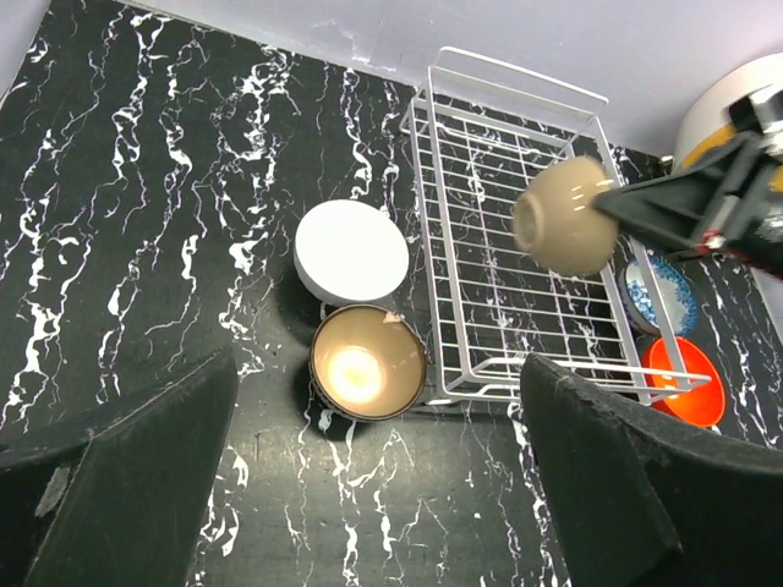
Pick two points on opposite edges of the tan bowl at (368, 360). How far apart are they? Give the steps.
Real span ≈ 10.8 cm
Edge pixels: (368, 306), (368, 420)
Span in pixels = 420 - 306 = 114 px
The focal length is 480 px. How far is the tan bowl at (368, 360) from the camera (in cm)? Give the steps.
Depth = focal length × real span / span in pixels = 480 × 10.8 / 114 = 45.5 cm
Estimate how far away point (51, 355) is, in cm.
40.7
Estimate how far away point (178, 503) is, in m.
0.107
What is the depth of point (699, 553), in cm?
6.6
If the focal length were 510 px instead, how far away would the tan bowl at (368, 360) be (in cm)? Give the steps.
Depth = focal length × real span / span in pixels = 510 × 10.8 / 114 = 48.3 cm
